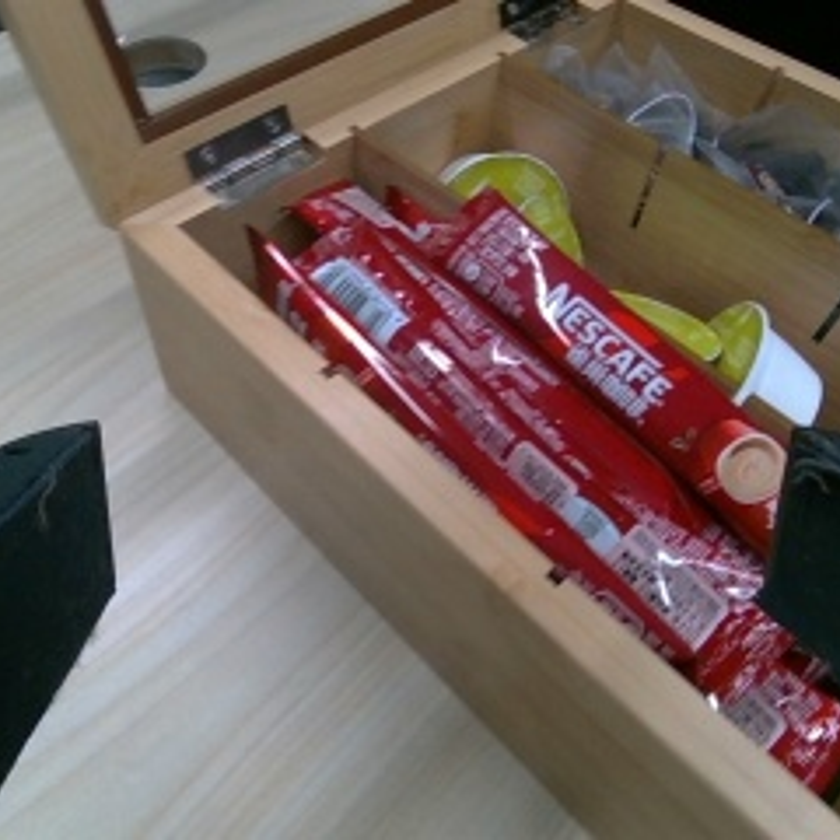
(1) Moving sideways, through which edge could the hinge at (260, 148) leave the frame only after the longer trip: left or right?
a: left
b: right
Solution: b
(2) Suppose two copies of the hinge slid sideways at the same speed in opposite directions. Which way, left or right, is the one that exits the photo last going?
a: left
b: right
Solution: b
